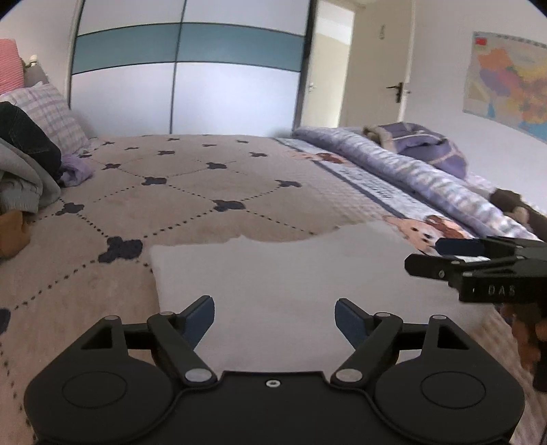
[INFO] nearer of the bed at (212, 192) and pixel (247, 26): the bed at (212, 192)
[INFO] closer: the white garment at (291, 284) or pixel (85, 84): the white garment at (291, 284)
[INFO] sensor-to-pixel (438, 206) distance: 60.1 cm
